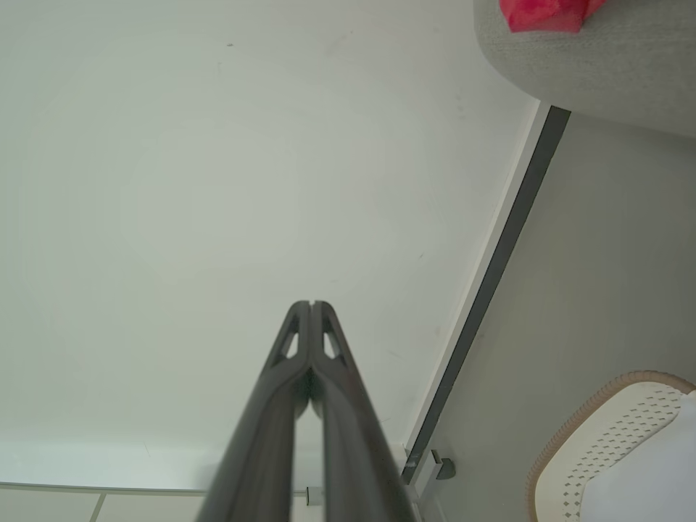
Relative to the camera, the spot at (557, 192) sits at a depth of 69.4 cm.
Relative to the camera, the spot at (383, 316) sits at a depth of 83.2 cm.
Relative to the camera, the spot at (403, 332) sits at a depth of 86.2 cm.
